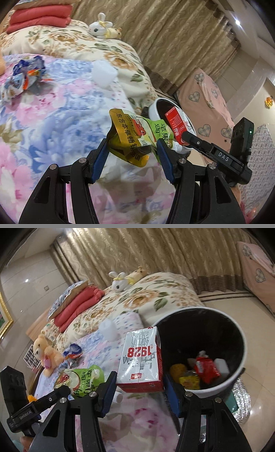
Prompt: Find the depth of the red packet near (206, 369). [centimeters]
Response: 19.5 cm

Prompt: closer one? the white block near (222, 366) / the white milk carton near (141, 359)
Response: the white milk carton

Prompt: Quick one: depth of the yellow wrapper near (189, 381)? [centimeters]
Response: 19.9 cm

Prompt: Please report the distance between the lens and the spot at pixel (97, 346). [centimeters]
Response: 37.0 cm

Prompt: Need the farther of the spot at pixel (145, 415) and the spot at pixel (162, 385) from the camera.
Response: the spot at pixel (145, 415)

Prompt: the depth at the spot at pixel (129, 309)? [centimeters]
Response: 46.2 cm

Prompt: Is the spot at pixel (83, 399) less than 20 cm away from where the picture was taken? Write 1 for yes and 0 for no.
Response: 1

